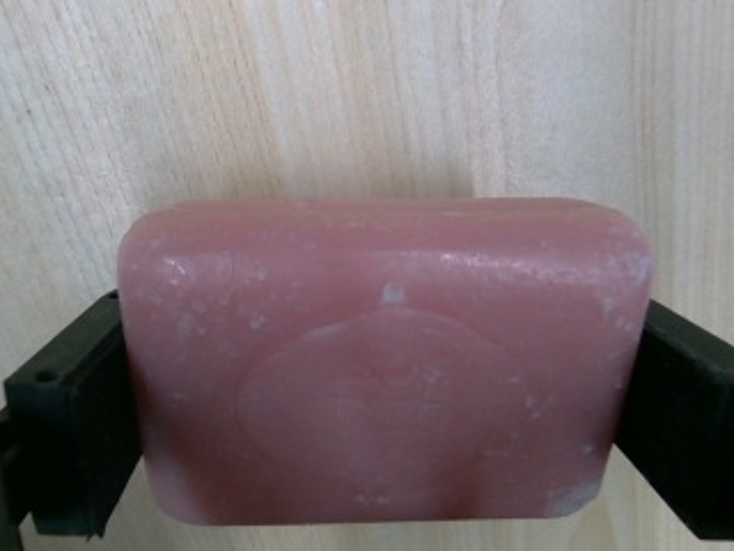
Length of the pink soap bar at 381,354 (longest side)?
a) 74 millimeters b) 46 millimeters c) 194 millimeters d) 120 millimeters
a

